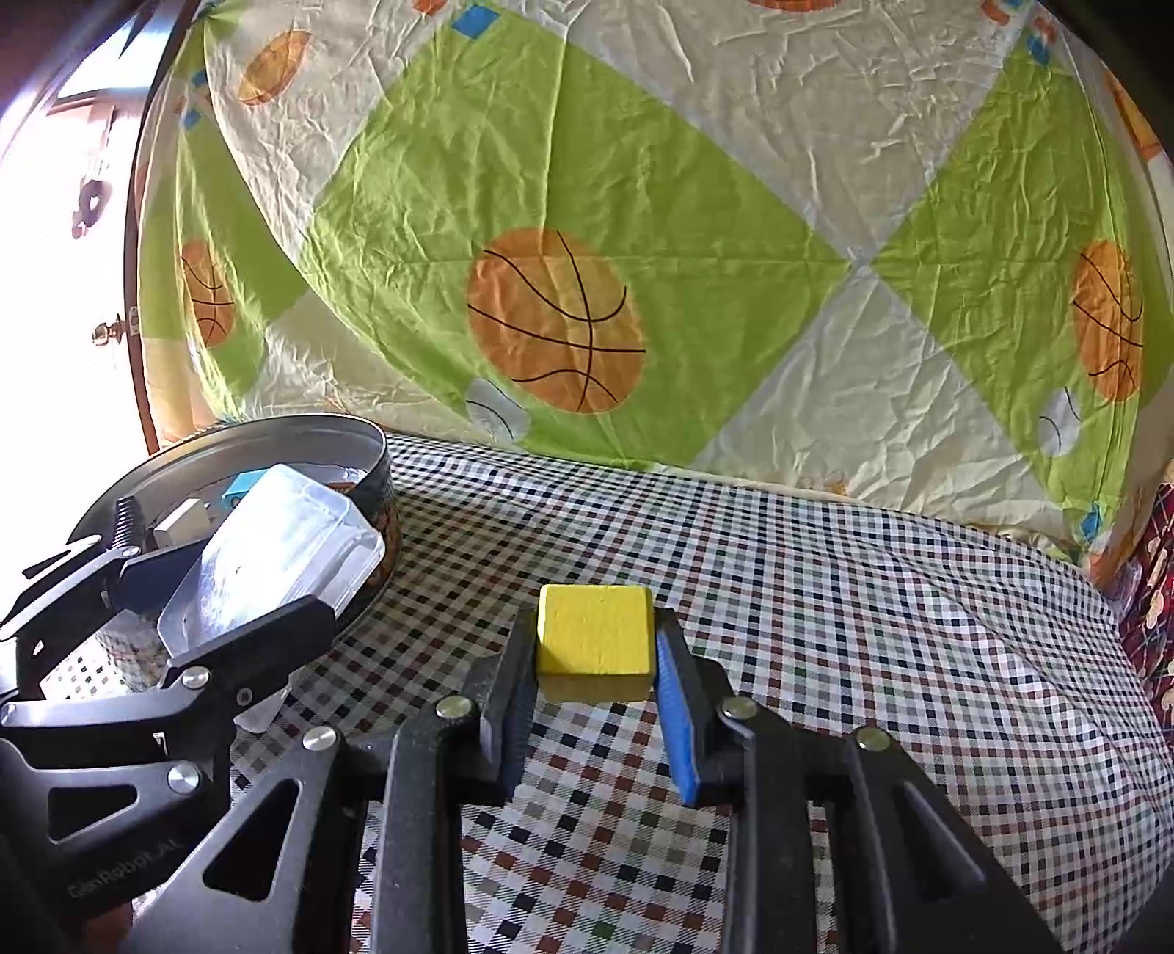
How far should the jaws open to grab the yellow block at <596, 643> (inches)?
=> 1.1 inches
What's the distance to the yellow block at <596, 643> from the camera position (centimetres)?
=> 10.7 centimetres
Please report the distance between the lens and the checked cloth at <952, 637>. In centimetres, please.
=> 21.9 centimetres
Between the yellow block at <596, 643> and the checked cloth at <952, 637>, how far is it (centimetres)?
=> 26.8 centimetres
